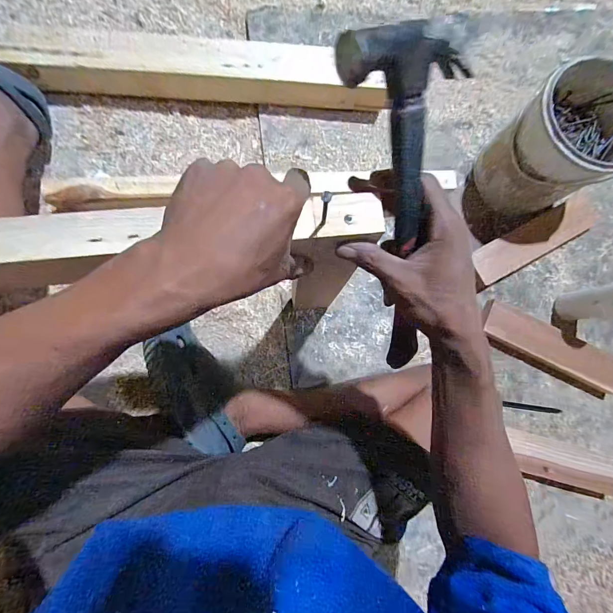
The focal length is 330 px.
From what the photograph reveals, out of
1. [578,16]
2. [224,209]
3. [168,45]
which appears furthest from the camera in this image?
[578,16]

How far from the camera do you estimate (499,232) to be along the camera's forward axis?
650 millimetres

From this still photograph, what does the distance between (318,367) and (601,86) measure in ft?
2.176

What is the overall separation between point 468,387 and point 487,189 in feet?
1.651

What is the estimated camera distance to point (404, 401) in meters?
0.476

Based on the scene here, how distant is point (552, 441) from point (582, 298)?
0.281 meters

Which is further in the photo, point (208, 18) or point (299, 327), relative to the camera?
point (208, 18)

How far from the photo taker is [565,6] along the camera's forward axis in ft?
2.457

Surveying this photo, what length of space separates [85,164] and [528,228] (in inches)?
32.65

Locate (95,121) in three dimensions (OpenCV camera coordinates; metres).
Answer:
(-0.382, -0.334, 0.600)

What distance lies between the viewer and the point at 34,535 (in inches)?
12.78

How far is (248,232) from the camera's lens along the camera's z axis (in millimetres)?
215

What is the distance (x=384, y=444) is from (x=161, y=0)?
0.899 meters

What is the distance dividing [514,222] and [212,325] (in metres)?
0.604

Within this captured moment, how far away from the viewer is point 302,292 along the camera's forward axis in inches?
23.72

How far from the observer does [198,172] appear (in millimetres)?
227

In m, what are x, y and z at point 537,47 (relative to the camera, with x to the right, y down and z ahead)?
(0.500, -0.559, 0.726)

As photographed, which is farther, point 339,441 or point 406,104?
point 339,441

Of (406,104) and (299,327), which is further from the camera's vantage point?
(299,327)

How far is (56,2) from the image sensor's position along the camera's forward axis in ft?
2.028

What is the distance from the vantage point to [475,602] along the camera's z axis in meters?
0.257

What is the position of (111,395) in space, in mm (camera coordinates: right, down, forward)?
(-329, 150, 544)

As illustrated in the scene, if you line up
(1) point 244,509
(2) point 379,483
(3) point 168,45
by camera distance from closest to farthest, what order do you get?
(1) point 244,509
(2) point 379,483
(3) point 168,45
